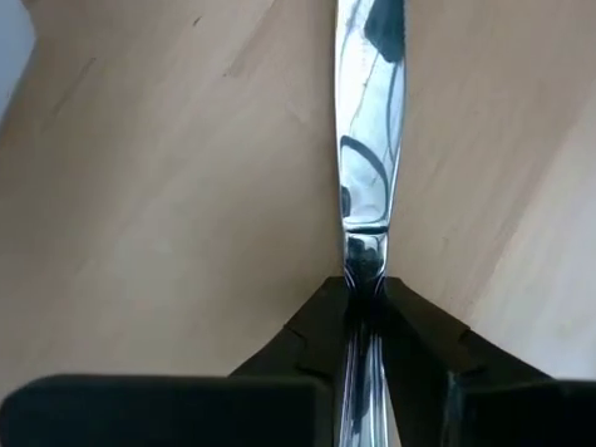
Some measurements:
From the viewpoint of this photo, point column 413, row 181 is 11.4 centimeters away.
The camera is separated from point column 356, row 216 by 10.7 centimeters.
Of point column 104, row 59 and point column 433, row 412, the one sitting further away is point column 104, row 59.
In the real scene, point column 104, row 59 and point column 18, row 232 are separated by 4.7 centimeters, point to point.
Seen from the camera, point column 18, row 232 lies at a depth of 9.9 centimeters.
The estimated depth of point column 505, row 129 from the camera is 11.8 centimeters.
